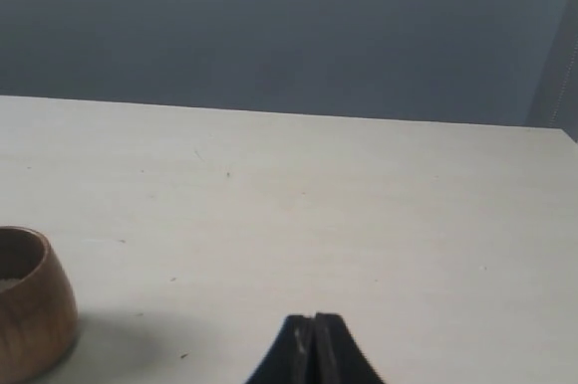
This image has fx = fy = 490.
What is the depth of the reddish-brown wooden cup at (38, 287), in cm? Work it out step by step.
Actual span ≈ 8.4 cm
Edges: (38, 233), (38, 375)
Span in pixels = 375 - 233 = 142 px
Depth = focal length · actual span / span in pixels = 490 · 8.4 / 142 = 29.0 cm
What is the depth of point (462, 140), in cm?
63.4
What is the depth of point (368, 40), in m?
0.896
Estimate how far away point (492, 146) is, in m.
0.625
